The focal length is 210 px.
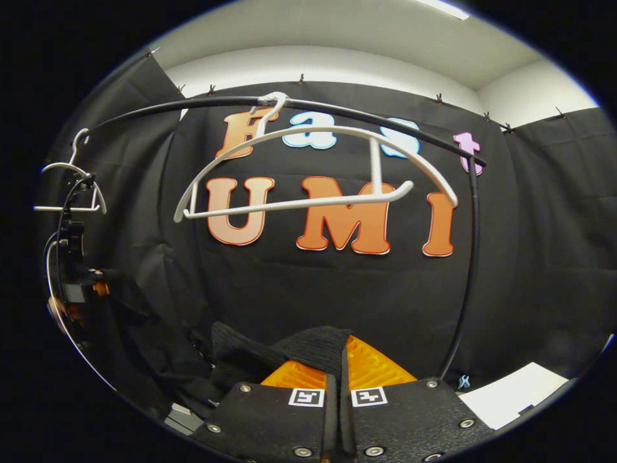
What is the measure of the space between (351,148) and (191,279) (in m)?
0.98

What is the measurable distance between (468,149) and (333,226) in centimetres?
90.2

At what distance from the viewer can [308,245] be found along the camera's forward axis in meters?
0.81

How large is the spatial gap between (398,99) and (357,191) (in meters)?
0.69

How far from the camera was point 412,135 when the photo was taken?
289mm

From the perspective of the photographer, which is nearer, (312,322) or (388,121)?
(388,121)

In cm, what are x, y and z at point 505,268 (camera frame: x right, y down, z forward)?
(104.7, 22.2, 70.1)

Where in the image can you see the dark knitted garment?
(305,347)

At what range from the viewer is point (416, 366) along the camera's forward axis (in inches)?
28.51

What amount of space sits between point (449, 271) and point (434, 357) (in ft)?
1.78

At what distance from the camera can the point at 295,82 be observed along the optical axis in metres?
0.90

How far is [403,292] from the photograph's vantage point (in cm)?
76.4

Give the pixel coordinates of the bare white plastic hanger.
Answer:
(319, 173)

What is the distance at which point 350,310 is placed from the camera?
0.78 meters

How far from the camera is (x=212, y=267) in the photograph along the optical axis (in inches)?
32.25

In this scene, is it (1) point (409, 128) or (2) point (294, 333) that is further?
(2) point (294, 333)

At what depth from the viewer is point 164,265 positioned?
0.79 meters

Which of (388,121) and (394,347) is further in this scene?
(394,347)

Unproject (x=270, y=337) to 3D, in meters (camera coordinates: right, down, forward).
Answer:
(-0.184, 0.539, 0.803)
